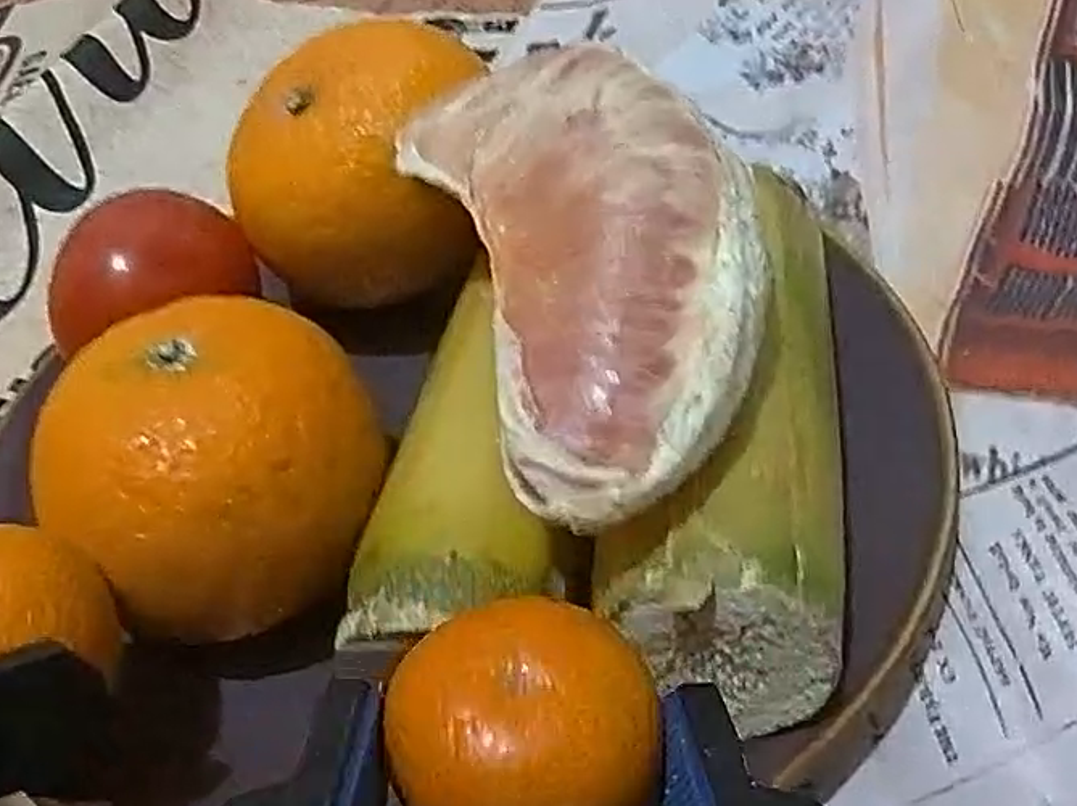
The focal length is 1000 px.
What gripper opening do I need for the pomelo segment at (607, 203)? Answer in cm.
3.9
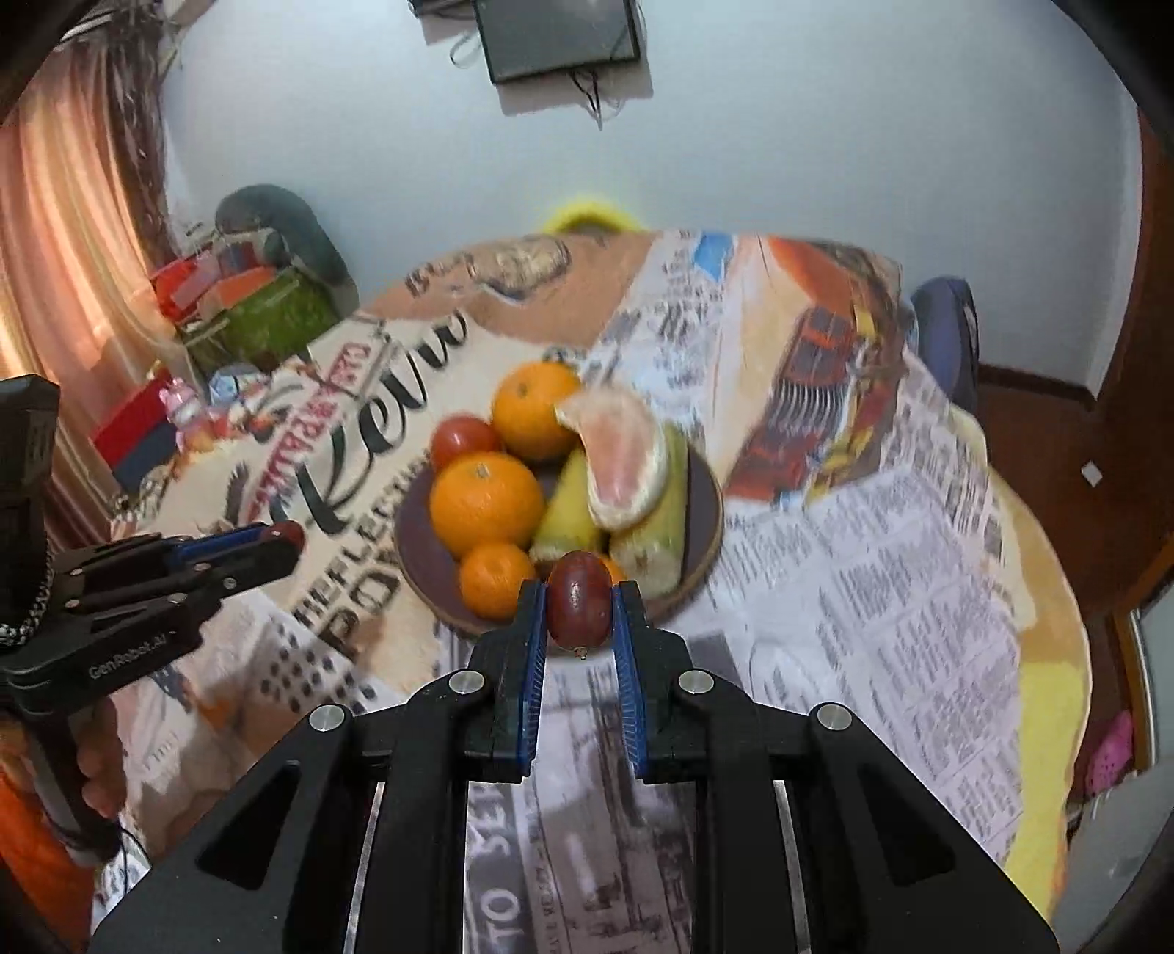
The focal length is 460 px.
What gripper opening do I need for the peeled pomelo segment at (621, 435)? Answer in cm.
4.1
